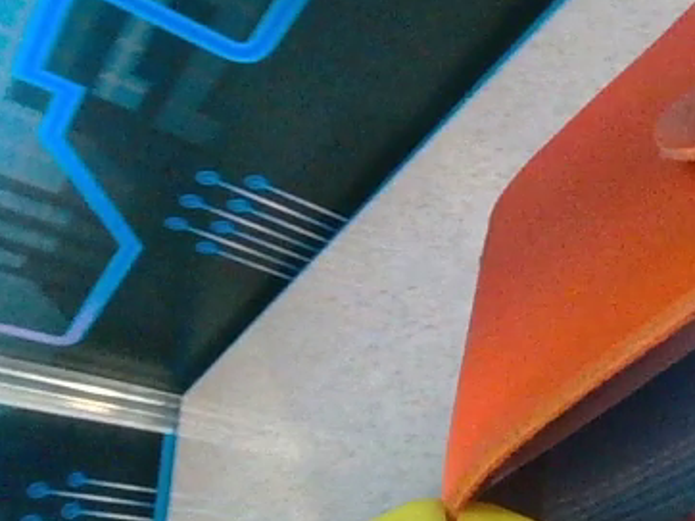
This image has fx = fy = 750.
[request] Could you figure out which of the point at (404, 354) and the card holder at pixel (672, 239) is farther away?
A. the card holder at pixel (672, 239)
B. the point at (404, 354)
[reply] B.
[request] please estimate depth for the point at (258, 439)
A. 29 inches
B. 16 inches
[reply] A.
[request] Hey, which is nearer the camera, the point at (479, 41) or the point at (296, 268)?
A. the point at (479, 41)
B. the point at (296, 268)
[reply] A.
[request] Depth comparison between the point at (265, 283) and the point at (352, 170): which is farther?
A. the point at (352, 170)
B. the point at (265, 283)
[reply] B.
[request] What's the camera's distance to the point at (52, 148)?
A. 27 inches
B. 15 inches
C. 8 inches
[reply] A.
